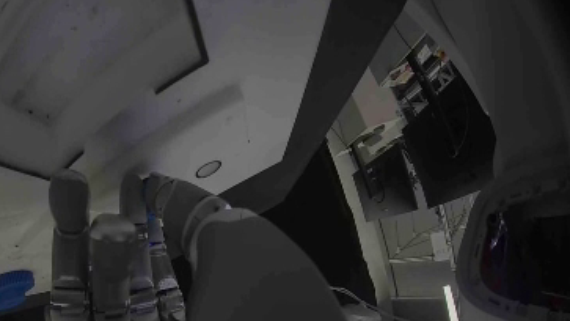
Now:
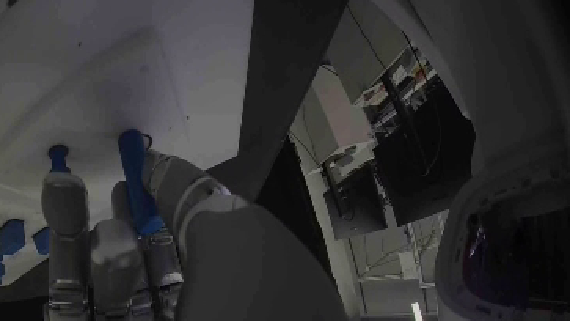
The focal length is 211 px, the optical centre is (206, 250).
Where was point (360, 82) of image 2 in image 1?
[386, 64]
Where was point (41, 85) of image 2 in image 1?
[138, 132]
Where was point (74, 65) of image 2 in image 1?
[168, 114]
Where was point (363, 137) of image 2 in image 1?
[391, 116]
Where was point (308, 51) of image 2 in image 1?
[350, 74]
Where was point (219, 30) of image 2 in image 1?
[284, 75]
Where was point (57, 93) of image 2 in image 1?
[152, 139]
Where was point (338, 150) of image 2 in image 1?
[366, 130]
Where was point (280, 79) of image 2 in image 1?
[325, 99]
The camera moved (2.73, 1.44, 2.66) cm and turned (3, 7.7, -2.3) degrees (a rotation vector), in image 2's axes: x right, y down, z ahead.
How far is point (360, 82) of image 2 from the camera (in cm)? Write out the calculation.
In image 1: (386, 64)
Lens distortion: too large to triangulate
Depth by eye ≈ 65.0 cm
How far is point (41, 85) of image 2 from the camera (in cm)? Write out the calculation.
In image 1: (138, 132)
Lens distortion: too large to triangulate
Depth by eye ≈ 6.3 cm
